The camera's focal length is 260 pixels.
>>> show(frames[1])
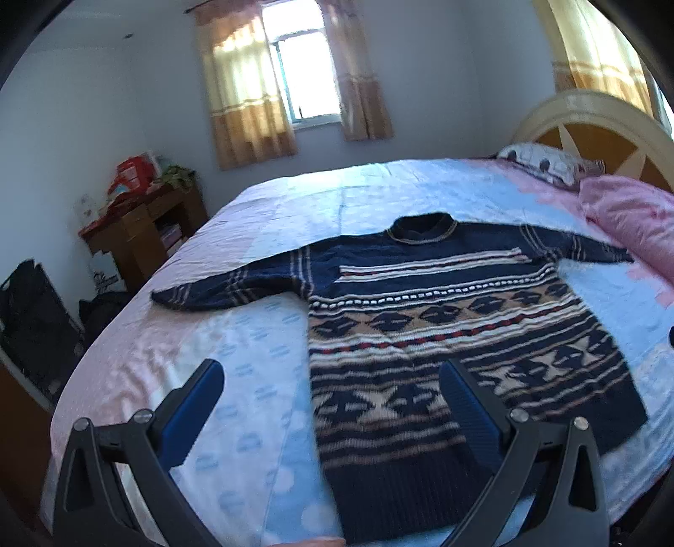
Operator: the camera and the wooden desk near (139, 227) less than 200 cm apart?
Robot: yes
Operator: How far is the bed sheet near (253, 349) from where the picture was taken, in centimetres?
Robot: 34 cm
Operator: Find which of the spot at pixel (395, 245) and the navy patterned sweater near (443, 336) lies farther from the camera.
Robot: the spot at pixel (395, 245)
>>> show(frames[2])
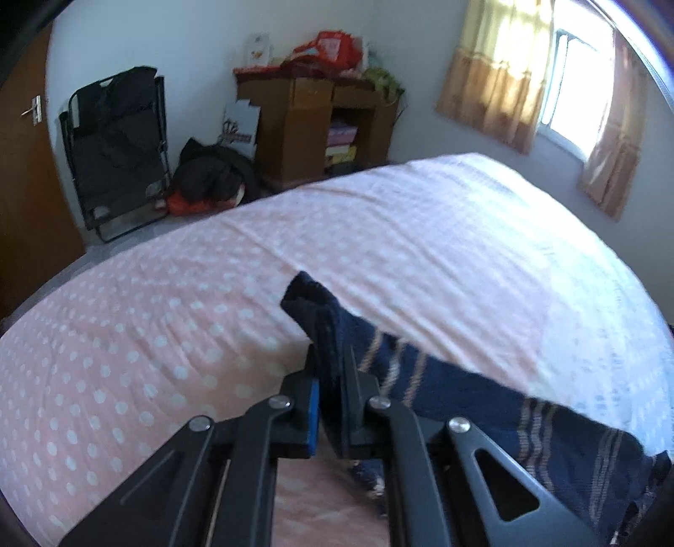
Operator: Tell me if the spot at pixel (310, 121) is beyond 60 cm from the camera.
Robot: yes
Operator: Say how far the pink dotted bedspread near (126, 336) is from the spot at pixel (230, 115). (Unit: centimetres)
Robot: 165 cm
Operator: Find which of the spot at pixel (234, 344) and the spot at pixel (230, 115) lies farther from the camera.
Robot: the spot at pixel (230, 115)
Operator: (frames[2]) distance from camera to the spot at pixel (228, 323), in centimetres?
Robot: 15 cm
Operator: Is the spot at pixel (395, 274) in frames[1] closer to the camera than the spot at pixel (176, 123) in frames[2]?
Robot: yes
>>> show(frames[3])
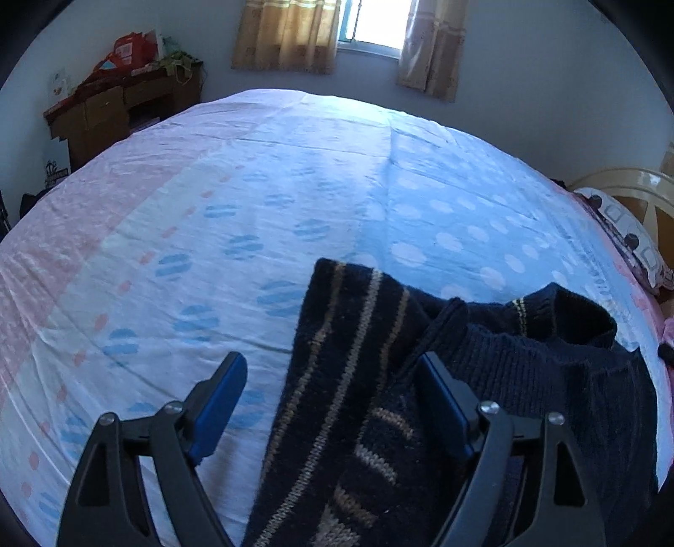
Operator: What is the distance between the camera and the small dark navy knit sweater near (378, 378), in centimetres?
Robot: 10 cm
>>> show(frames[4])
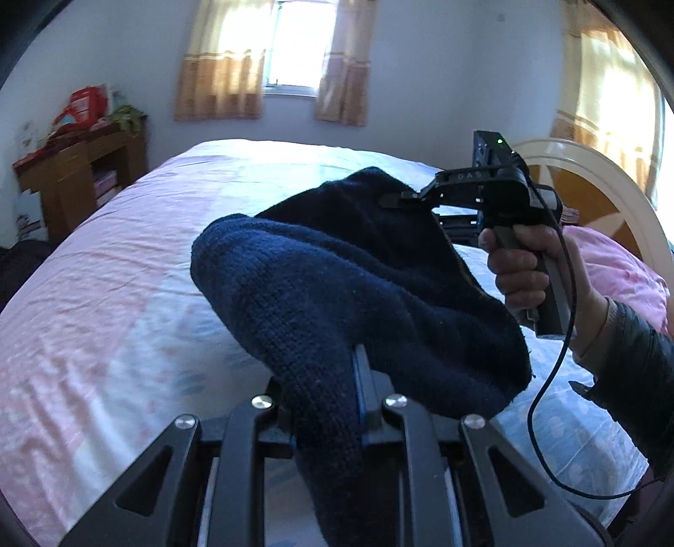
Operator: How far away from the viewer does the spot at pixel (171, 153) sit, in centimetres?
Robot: 160 cm
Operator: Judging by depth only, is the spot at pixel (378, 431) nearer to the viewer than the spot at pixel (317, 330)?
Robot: yes
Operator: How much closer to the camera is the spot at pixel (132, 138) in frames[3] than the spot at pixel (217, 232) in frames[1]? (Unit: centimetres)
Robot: 44 cm
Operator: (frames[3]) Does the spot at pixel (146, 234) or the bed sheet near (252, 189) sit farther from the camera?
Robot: the bed sheet near (252, 189)
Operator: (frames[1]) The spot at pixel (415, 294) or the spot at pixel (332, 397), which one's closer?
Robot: the spot at pixel (332, 397)
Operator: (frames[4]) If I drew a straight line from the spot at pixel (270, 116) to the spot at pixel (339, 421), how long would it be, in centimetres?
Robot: 209 cm
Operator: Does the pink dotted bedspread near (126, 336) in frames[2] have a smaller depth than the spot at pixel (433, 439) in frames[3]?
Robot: no
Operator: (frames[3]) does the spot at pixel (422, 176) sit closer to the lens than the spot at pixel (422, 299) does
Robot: no
